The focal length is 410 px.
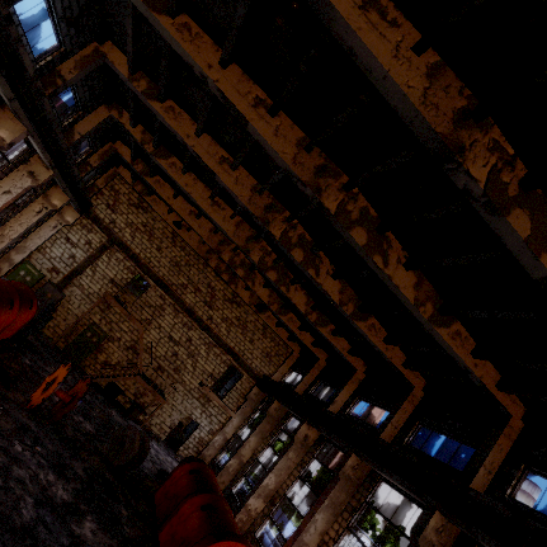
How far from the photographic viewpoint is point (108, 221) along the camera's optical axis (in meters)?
26.2

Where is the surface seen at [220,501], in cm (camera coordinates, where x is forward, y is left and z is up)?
(1409, 184, -781)

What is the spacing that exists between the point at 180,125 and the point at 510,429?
47.8 ft

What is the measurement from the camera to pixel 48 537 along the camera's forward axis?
926 centimetres

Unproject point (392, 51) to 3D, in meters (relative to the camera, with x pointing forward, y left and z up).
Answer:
(6.46, -1.91, 3.57)

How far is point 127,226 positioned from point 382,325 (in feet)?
59.3

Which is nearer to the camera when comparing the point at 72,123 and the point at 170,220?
the point at 72,123

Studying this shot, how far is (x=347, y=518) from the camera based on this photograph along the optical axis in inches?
583

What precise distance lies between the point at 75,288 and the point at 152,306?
4822 mm

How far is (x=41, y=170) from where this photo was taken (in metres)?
16.8

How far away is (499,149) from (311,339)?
754 inches

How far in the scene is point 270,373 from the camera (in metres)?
29.0

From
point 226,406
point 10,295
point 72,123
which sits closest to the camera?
point 10,295

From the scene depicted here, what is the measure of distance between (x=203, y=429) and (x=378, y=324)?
642 inches

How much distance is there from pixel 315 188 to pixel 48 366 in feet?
54.7

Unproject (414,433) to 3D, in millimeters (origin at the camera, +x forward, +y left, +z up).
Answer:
(15686, -5349, -6076)

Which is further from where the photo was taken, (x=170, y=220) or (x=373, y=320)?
(x=170, y=220)

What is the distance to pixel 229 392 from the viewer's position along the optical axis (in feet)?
91.6

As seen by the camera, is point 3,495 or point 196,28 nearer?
point 3,495

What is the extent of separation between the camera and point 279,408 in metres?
24.1

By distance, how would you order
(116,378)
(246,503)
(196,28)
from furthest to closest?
(116,378), (246,503), (196,28)

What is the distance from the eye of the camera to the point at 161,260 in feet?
88.9

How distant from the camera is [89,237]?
1013 inches
